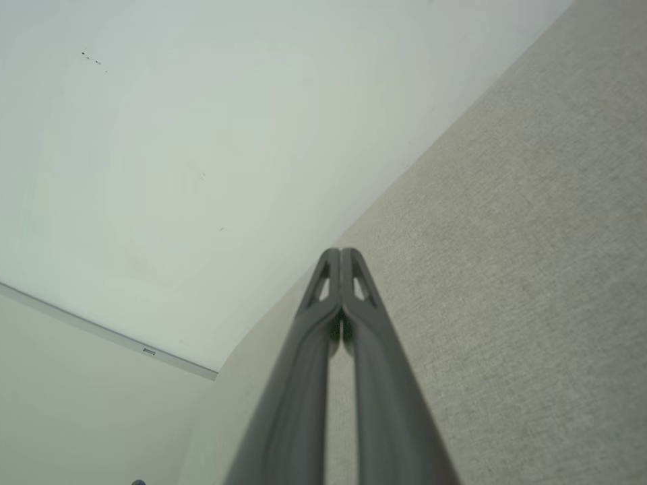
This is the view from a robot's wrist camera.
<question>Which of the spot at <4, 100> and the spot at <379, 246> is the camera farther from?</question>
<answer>The spot at <4, 100>, I'd say.</answer>
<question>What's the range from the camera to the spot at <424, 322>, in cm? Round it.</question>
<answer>The camera is 25 centimeters from the spot at <424, 322>.</answer>
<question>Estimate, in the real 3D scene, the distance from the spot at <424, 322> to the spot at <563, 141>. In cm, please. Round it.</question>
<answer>About 17 centimeters, straight-line.</answer>
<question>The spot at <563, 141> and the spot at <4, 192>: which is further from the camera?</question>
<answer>That's the spot at <4, 192>.</answer>
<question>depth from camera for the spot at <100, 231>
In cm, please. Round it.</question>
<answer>84 centimeters from the camera.</answer>
